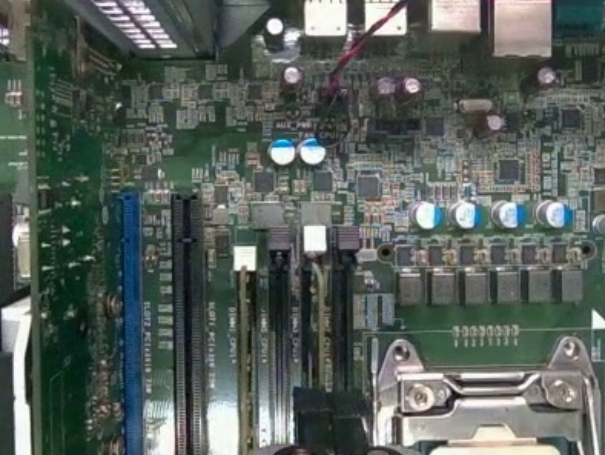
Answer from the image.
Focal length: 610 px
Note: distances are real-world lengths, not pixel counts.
The point at column 447, row 415 and the point at column 33, row 22 sit about 6 in from each other.
Between the point at column 123, row 137 and the point at column 324, row 428, the greater distance from the camera belongs to the point at column 123, row 137.
Looking through the camera, the point at column 42, row 265 is about 5 in away.
The front-to-back separation from the point at column 33, row 22 back to the point at column 447, row 415 is 3 in.
The camera is separated from the point at column 161, row 348 by 8 in.
The distance from the camera to the point at column 509, row 129 is 8 in.
